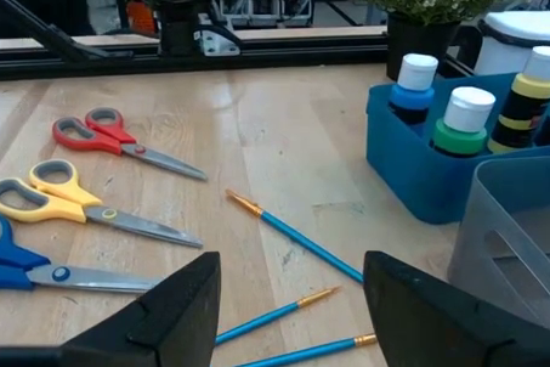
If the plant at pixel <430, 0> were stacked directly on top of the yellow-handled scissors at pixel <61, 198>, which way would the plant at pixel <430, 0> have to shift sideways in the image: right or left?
Left
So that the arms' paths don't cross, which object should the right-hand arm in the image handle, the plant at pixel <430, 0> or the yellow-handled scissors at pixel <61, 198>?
The plant
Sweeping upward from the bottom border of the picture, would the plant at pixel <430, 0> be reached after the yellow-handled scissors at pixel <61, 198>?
Yes
